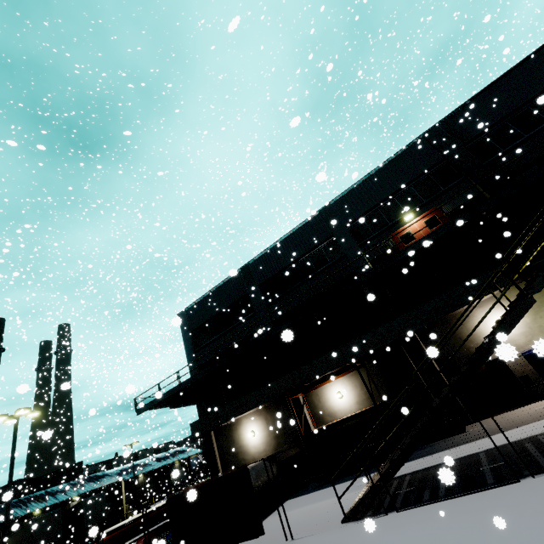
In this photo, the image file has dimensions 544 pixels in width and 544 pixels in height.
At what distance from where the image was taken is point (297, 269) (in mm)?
20312

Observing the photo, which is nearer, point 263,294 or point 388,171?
point 388,171

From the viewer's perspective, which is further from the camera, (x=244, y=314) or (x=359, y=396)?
(x=244, y=314)

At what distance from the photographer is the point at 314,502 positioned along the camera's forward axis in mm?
11047

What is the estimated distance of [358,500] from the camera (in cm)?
838

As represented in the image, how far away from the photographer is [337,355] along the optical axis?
15.7 m

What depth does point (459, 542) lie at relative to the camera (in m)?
4.73

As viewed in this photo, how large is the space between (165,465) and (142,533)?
4421 cm

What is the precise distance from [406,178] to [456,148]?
9.76 ft

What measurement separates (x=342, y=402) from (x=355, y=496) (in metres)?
6.57

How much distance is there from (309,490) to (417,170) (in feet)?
62.5

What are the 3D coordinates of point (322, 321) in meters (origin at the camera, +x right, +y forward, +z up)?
(3.31, 17.83, -3.26)

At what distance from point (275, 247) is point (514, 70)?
17924mm

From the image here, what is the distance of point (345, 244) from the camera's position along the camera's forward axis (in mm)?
18406

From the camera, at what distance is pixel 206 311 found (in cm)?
2402

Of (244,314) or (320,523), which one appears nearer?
(320,523)

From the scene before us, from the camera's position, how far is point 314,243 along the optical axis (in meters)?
20.0

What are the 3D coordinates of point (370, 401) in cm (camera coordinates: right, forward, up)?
(555, 1537, -732)

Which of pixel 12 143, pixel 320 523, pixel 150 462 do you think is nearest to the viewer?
pixel 12 143

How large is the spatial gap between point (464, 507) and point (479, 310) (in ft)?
35.4

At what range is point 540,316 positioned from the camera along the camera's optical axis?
12.5m

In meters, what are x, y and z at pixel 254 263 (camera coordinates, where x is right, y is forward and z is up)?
(-1.44, 22.53, 0.74)

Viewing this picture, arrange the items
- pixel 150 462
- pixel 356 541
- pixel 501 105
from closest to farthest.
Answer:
pixel 356 541 < pixel 501 105 < pixel 150 462
